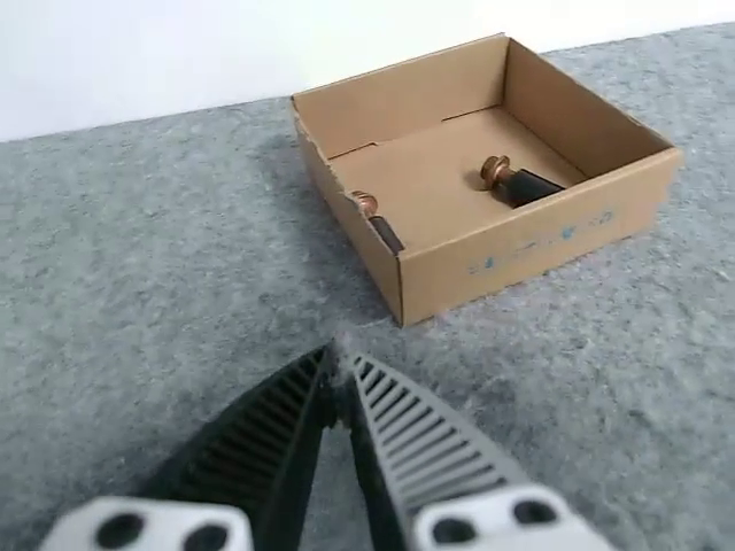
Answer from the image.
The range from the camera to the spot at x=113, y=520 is seven centimetres.
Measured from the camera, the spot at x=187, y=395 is twenty-three centimetres away.
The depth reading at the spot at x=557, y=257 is twenty-six centimetres.
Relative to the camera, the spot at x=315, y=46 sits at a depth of thirty-nine centimetres.
